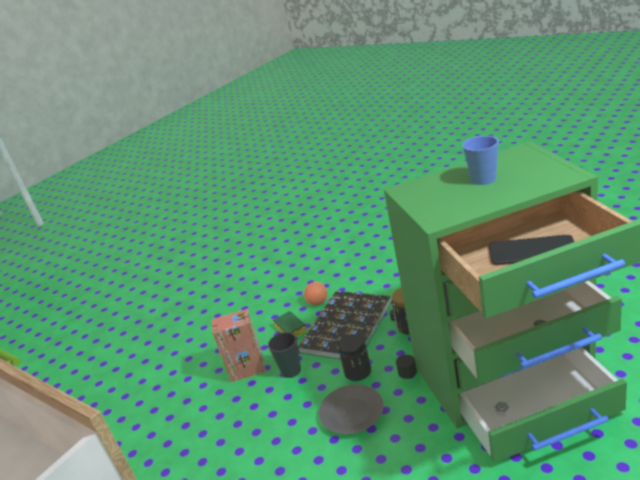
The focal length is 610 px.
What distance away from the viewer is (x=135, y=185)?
9.519 feet

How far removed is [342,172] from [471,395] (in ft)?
4.478

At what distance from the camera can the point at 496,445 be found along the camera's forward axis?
1147mm

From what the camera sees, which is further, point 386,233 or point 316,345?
point 386,233

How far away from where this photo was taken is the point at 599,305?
1.096m

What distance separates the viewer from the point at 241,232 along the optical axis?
2249mm

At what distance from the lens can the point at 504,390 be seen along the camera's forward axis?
1314mm

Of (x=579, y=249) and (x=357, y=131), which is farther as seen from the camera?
(x=357, y=131)

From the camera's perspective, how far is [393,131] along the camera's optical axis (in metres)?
2.788

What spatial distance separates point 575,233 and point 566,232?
0.61 inches

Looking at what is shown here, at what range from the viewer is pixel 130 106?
363.6 cm

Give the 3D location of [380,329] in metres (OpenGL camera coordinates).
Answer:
(0.158, -0.234, -1.603)

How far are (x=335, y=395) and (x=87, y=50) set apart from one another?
2742mm

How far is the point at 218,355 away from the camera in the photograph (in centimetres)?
165.5

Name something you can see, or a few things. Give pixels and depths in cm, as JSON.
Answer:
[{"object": "phone", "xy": [525, 248], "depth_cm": 108.8}, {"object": "ball", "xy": [315, 293], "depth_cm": 171.5}]

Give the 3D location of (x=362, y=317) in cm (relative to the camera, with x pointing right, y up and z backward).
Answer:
(11.3, -20.6, -163.1)

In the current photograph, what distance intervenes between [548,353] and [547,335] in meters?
0.036

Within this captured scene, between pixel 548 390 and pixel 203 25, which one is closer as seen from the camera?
pixel 548 390
